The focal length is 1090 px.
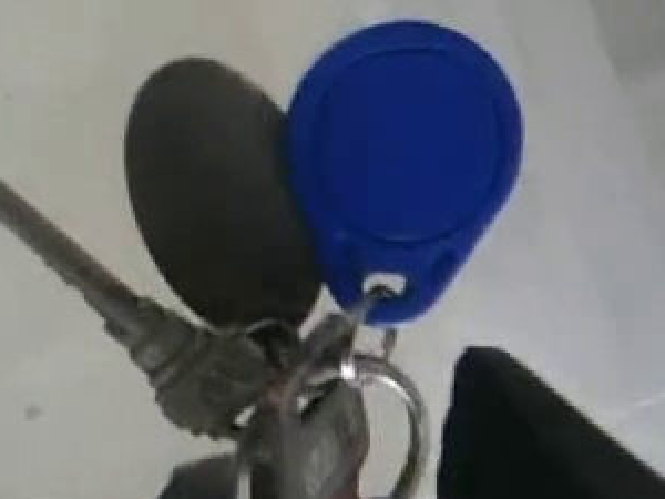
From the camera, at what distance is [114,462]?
0.306 metres

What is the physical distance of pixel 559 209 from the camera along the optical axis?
329 mm

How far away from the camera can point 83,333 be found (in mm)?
295

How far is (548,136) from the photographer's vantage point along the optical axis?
321mm

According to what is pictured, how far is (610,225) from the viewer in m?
0.336

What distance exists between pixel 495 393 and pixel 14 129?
0.650ft

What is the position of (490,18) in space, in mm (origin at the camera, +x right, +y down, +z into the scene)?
(44, -64, 309)

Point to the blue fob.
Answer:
[406, 165]

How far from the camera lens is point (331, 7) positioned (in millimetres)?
295

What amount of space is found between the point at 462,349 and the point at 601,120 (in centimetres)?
7.7

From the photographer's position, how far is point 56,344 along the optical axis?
29.3 centimetres

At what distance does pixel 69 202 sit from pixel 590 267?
15.4 cm

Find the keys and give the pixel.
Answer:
[278, 402]

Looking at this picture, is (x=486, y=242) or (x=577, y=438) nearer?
(x=577, y=438)

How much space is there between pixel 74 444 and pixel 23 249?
0.057m

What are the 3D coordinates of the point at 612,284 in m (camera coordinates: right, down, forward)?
(0.082, 0.010, 0.341)

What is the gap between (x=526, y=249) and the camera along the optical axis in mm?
330
